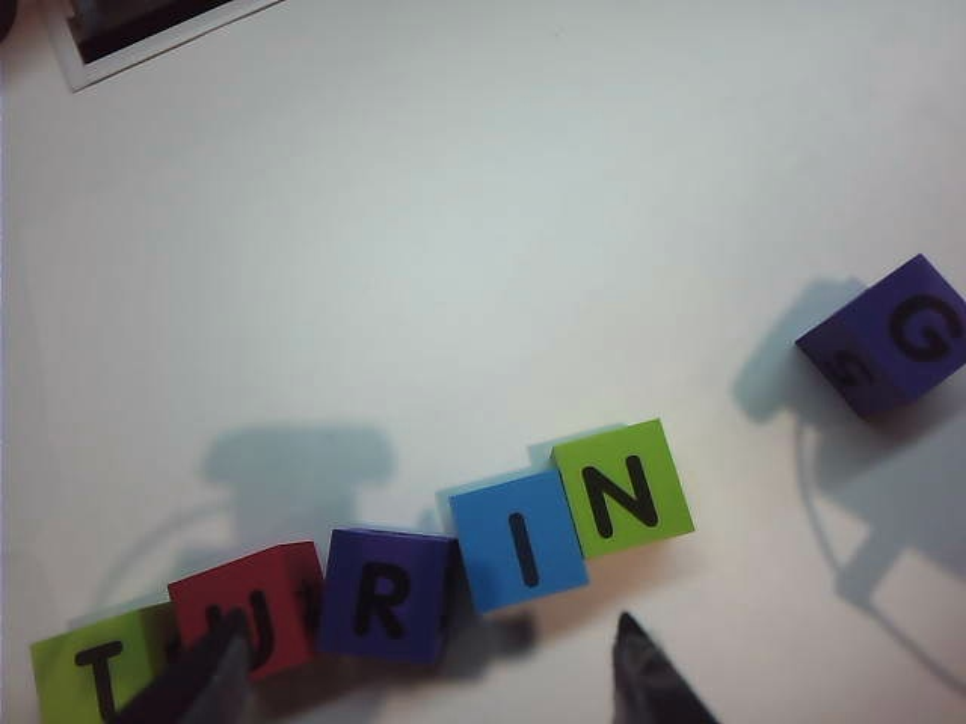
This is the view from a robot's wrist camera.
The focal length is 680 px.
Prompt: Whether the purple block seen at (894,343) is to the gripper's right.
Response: Yes.

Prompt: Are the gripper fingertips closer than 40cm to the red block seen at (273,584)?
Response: Yes.

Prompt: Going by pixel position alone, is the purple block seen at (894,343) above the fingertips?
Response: Yes.

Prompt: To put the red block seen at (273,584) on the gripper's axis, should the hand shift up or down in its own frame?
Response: Down.

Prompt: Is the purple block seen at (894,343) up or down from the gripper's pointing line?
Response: Down.

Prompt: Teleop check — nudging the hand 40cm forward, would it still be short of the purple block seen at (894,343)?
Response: No.

